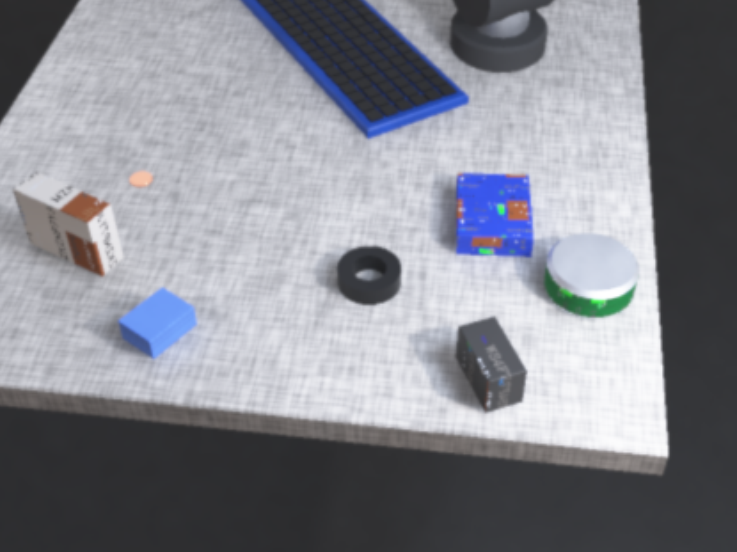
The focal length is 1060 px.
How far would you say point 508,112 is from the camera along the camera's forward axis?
1180 millimetres

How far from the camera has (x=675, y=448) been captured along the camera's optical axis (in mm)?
1709

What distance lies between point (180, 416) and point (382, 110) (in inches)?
16.73

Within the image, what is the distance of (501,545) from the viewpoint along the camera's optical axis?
5.216 ft

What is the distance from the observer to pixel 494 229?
100.6 centimetres

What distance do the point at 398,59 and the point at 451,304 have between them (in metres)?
0.376

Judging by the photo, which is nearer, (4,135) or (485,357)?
(485,357)

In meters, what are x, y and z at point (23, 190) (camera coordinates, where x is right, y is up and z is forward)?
(-0.314, 0.078, 0.985)

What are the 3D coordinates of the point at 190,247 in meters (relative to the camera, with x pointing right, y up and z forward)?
(-0.171, 0.027, 1.031)

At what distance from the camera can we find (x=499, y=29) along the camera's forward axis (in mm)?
1216

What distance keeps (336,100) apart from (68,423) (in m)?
0.857

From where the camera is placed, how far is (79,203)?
97.2cm

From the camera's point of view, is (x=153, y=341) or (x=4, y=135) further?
(x=4, y=135)

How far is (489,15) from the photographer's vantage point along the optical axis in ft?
3.850

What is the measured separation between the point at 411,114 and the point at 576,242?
27.1 cm

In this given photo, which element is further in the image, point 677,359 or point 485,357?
point 677,359

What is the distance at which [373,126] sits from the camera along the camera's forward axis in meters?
1.140
